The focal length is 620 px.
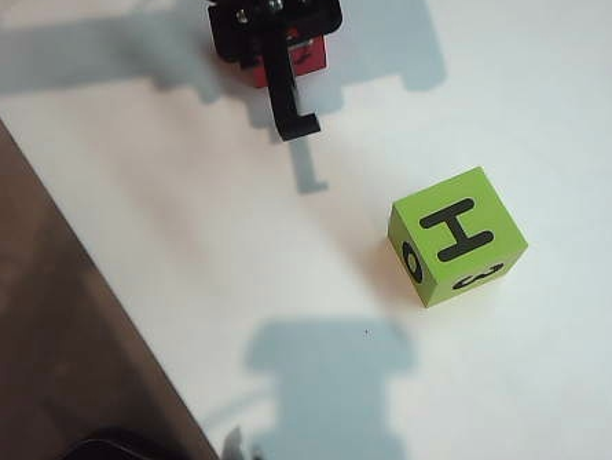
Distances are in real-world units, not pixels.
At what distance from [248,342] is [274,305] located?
26mm

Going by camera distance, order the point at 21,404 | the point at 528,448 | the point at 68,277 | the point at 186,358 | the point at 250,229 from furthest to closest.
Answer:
the point at 68,277, the point at 21,404, the point at 250,229, the point at 186,358, the point at 528,448

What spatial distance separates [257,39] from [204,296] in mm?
162

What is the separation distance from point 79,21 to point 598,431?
423mm

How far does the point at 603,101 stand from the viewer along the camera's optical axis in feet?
1.306

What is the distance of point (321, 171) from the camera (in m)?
0.394

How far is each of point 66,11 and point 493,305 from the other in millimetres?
357

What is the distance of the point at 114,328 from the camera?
1.145m

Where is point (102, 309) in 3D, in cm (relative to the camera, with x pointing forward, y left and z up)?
(115.9, 37.6, -14.6)

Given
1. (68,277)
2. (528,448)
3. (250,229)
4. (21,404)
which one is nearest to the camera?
(528,448)

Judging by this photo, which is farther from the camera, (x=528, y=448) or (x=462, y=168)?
(x=462, y=168)

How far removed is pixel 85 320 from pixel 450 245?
97.6 cm

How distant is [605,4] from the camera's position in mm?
424

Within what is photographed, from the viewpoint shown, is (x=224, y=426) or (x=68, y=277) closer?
(x=224, y=426)

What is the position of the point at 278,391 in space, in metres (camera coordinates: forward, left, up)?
(0.347, 0.015, -0.090)

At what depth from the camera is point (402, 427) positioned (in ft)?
1.102

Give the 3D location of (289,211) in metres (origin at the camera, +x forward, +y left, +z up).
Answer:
(0.386, 0.010, 0.011)

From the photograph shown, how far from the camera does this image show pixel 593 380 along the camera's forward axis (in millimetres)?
338

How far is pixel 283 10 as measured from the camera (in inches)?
10.39

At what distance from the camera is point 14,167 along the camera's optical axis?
1.279 meters

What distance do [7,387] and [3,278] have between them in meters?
0.206

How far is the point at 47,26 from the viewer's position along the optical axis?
450mm
